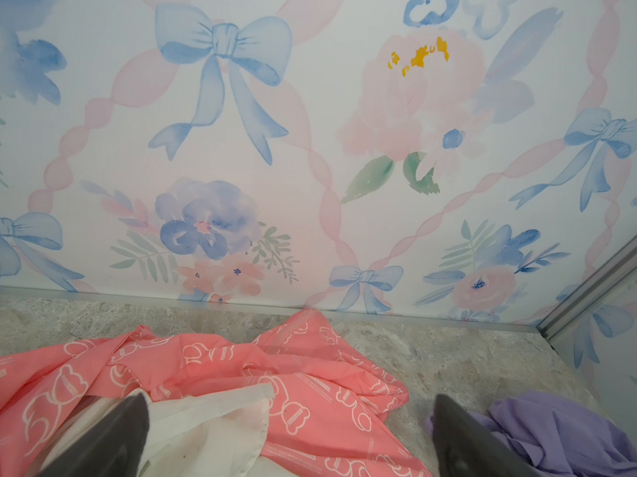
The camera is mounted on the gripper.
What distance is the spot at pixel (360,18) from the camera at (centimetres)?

~32.8 centimetres

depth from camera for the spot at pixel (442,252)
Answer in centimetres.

~56.7 centimetres

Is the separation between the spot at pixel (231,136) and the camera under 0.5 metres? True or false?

true

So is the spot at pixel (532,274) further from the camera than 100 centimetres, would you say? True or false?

false

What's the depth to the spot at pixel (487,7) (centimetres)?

~35.2 centimetres

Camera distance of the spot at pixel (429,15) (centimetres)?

~34.3 centimetres

